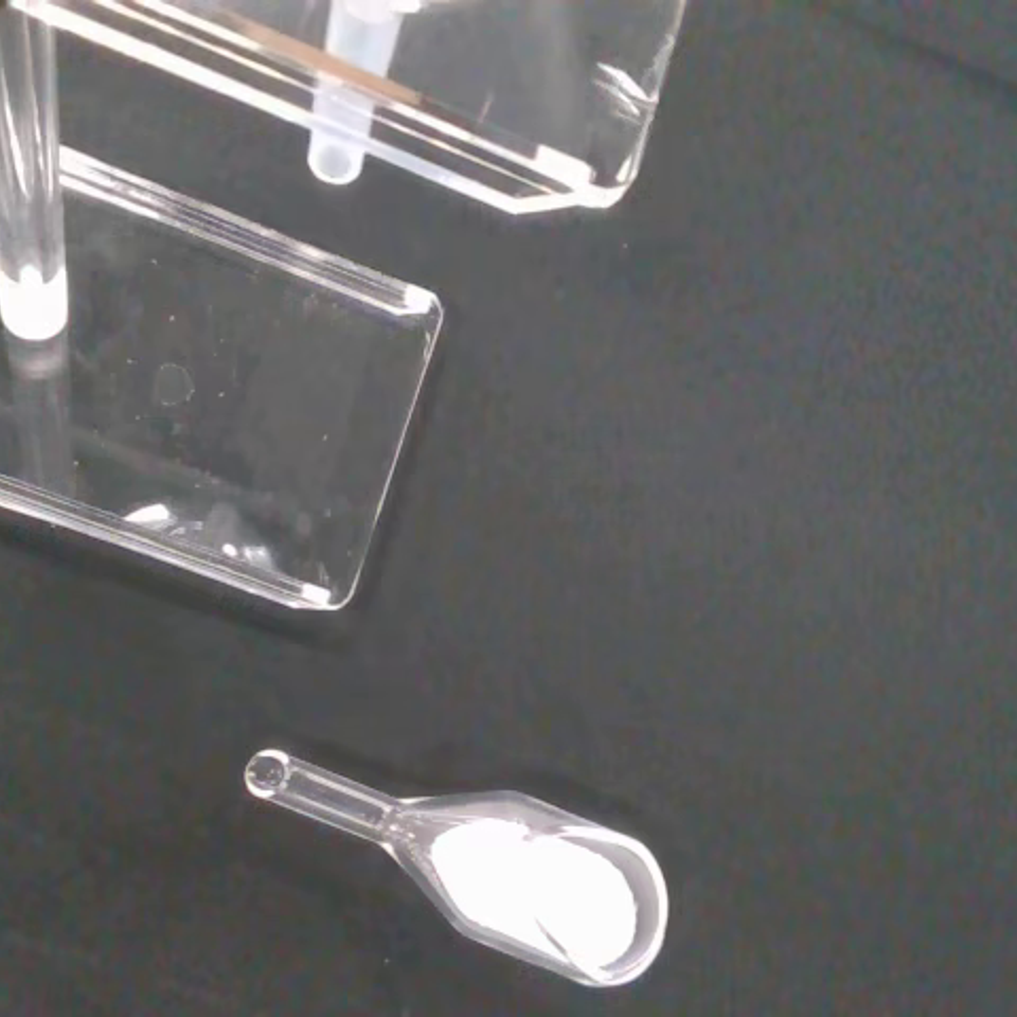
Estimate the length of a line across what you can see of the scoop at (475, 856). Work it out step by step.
Physical size ≈ 10.7 cm
Endpoints: (251, 763), (661, 934)
Apparent size = √((661 − 251)² + (934 − 763)²) = 444 px
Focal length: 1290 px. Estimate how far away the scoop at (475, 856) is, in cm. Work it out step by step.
Distance = focal length × physical size ÷ apparent size = 1290 × 10.7 ÷ 444 = 31.1 cm
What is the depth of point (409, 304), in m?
0.36
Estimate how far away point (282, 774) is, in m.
0.31
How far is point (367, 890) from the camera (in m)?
0.31
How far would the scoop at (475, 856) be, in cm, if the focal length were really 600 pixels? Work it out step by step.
Distance = focal length × physical size ÷ apparent size = 600 × 10.7 ÷ 444 = 14.5 cm
